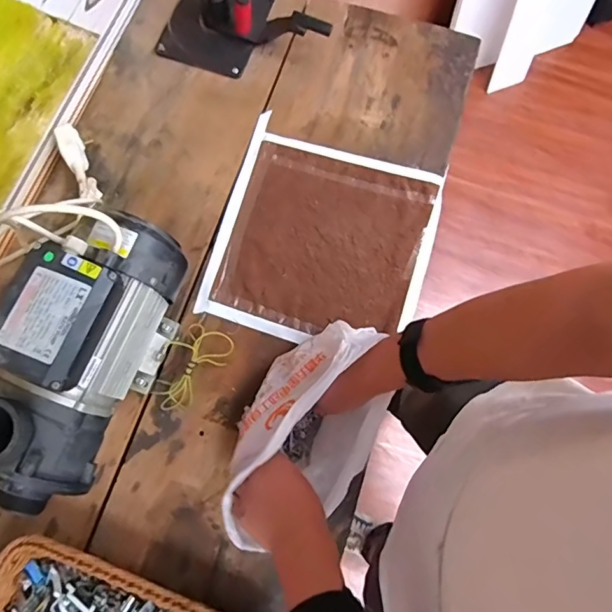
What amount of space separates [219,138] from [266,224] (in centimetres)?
17.5

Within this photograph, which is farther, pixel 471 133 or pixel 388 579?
pixel 471 133

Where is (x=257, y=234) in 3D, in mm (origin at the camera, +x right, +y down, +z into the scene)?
(-75, -110, 717)

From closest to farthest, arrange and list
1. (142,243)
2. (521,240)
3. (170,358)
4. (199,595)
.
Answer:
1. (142,243)
2. (199,595)
3. (170,358)
4. (521,240)

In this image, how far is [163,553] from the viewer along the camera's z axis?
61.6cm

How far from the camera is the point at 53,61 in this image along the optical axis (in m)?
0.66

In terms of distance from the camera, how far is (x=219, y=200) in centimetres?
73.5

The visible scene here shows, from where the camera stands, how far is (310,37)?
804 millimetres

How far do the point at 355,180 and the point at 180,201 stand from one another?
0.910 feet

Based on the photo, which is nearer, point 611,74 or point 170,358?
point 170,358

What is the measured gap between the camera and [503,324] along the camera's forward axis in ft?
1.33

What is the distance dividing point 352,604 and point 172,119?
0.71 m

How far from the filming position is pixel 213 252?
707 mm

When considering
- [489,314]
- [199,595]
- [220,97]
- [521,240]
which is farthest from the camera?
[521,240]

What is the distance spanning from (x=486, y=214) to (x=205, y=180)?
1.14 m

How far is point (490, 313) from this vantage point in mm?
412

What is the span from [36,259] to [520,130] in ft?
5.45

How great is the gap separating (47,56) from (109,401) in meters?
0.50

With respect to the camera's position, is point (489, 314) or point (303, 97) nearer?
point (489, 314)

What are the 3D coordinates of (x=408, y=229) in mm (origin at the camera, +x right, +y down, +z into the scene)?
(154, -118, 733)

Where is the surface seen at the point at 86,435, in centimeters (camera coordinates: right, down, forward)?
(-23.3, 13.7, 50.2)

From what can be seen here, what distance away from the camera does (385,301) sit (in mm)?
706

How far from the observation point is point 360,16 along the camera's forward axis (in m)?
0.82
